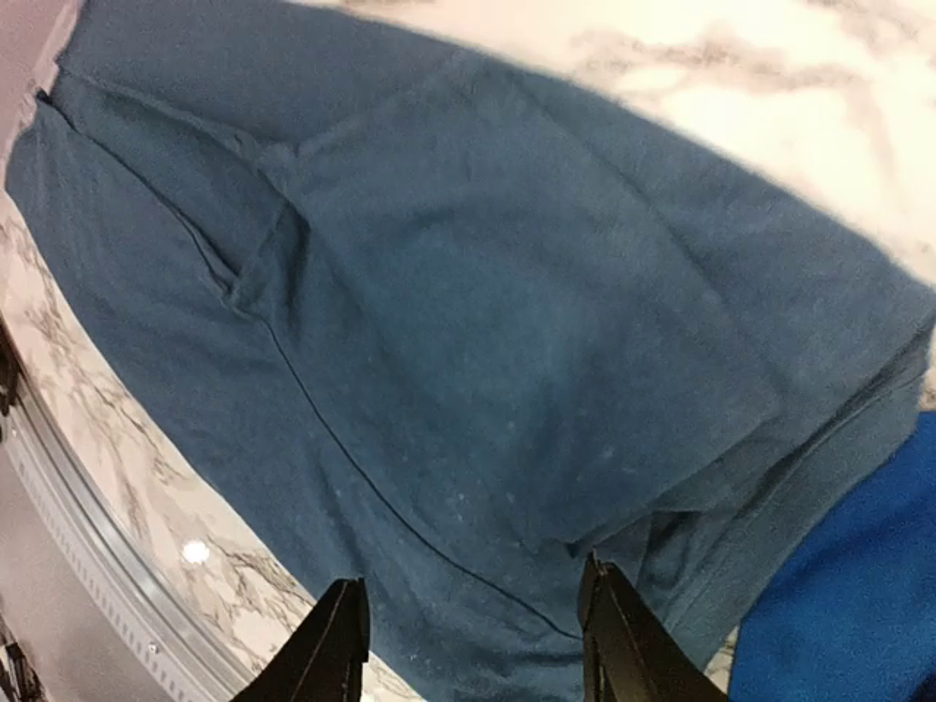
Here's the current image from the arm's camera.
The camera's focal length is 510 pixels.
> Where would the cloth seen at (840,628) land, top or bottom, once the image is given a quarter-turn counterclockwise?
top
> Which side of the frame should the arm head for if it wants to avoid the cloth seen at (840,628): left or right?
left
